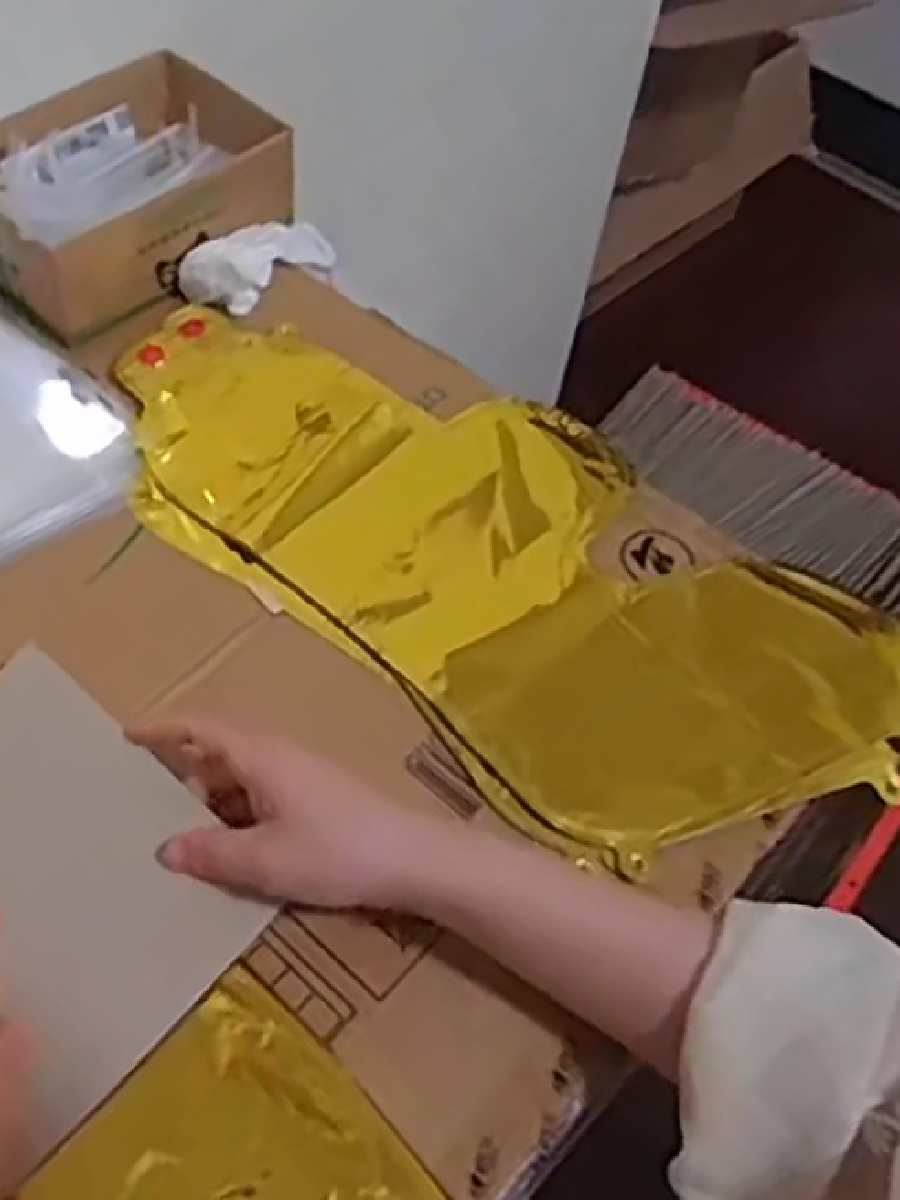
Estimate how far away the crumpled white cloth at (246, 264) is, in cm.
72.8
